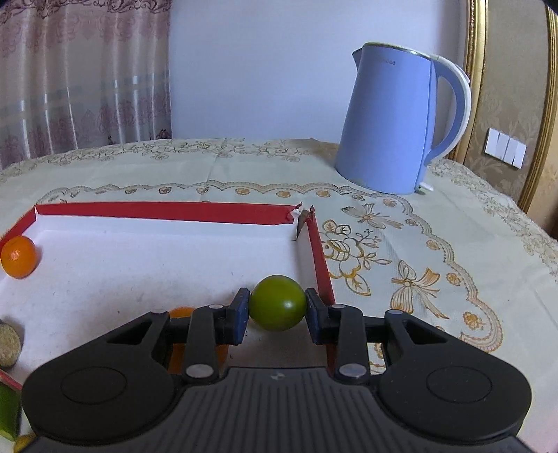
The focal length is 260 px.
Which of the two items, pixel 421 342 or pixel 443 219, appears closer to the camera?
pixel 421 342

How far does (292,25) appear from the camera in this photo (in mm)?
743

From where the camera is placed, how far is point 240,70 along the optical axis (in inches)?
35.61

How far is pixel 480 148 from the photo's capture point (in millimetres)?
623

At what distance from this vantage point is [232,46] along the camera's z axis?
0.852 m

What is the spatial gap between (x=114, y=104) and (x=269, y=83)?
0.655m

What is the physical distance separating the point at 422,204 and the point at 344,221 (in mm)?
159

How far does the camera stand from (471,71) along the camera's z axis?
51.0cm

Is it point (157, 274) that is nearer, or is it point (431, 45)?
point (157, 274)

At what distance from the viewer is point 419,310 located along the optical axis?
183 mm

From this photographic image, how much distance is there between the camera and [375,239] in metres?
0.259

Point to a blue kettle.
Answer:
(397, 122)

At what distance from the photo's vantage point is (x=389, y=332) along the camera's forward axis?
0.256ft

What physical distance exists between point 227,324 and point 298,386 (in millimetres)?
46

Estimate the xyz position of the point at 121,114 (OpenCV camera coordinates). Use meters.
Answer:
(-0.671, -0.507, 0.902)

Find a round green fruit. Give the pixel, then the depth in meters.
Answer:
[277,302], 0.123 meters

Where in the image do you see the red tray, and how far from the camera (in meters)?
(167, 211), 0.224 meters

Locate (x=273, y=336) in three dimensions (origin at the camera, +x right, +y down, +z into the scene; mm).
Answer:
(-2, 68, 160)

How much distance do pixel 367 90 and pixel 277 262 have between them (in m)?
0.289

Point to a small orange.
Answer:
(181, 311)
